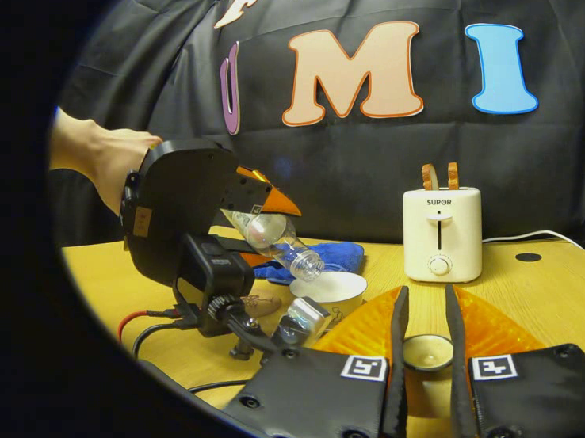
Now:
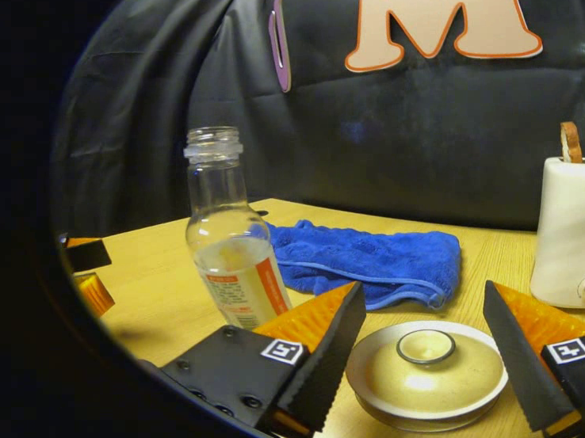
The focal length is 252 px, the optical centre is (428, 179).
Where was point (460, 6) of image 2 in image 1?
[367, 74]
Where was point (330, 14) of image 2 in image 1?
[273, 68]
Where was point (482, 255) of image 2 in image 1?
[381, 257]
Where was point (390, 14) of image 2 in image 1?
[317, 79]
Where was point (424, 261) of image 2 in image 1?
[335, 260]
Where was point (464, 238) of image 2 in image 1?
[369, 247]
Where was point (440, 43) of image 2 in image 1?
[350, 105]
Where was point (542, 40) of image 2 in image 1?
[424, 101]
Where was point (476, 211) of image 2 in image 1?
[378, 229]
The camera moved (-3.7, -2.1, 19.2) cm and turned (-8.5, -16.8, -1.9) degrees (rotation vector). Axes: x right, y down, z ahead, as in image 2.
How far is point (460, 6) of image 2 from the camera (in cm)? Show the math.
In image 1: (367, 74)
Lens distortion: too large to triangulate
Estimated depth ~ 38.5 cm
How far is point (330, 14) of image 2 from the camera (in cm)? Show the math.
In image 1: (273, 68)
Lens distortion: too large to triangulate
Estimated depth ~ 47.6 cm
